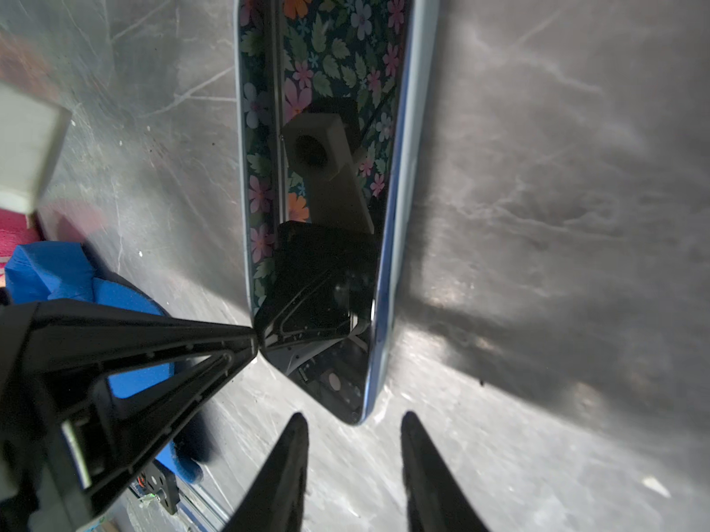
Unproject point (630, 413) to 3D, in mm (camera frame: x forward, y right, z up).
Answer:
(86, 78, -39)

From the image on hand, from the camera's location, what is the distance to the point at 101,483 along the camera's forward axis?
9.5cm

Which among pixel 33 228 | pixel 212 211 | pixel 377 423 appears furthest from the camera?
pixel 33 228

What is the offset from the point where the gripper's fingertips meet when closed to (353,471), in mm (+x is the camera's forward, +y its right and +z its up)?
(66, 2, -55)

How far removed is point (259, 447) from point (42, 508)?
13.8cm

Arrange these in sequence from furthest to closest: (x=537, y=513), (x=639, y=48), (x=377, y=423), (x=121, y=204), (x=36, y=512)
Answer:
1. (x=121, y=204)
2. (x=377, y=423)
3. (x=537, y=513)
4. (x=36, y=512)
5. (x=639, y=48)

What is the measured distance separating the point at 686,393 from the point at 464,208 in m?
0.072

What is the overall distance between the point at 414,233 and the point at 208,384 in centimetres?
11.1

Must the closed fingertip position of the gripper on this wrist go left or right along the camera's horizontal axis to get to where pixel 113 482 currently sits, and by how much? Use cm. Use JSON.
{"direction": "left", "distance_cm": 7.8}

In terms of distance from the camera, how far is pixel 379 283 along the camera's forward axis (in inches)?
4.01

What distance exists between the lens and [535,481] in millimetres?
108

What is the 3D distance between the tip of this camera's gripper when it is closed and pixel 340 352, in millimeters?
30

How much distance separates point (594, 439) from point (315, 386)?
0.326ft

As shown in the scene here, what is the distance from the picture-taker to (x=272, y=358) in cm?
13.2

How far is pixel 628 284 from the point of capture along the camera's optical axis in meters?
0.078

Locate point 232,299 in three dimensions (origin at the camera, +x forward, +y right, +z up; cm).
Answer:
(17.7, -7.3, -1.8)

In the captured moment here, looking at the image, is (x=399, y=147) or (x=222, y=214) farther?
(x=222, y=214)

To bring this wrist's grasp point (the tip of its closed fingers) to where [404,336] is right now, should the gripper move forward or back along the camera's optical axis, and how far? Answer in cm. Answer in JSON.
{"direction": "forward", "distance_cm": 2.4}

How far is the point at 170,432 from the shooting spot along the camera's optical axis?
0.119 metres

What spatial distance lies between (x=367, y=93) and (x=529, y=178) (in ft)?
0.174

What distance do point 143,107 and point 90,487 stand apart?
0.565 feet

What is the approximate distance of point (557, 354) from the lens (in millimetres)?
92

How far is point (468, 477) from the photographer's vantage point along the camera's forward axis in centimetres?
12.3

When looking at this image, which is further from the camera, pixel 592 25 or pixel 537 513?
pixel 537 513

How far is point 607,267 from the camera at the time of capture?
79mm

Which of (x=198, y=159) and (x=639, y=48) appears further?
(x=198, y=159)

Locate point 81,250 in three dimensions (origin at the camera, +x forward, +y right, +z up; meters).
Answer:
(0.278, -0.260, 0.014)
